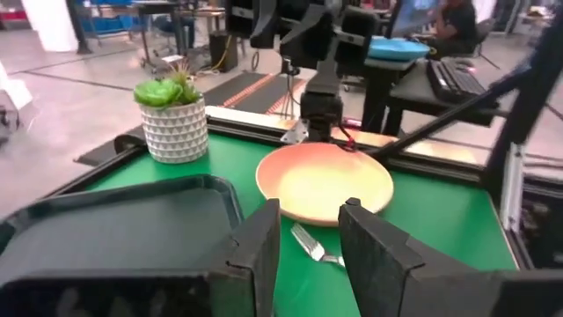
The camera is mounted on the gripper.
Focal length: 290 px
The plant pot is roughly 13.1 cm across.
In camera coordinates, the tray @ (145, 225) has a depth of 46.6 cm.
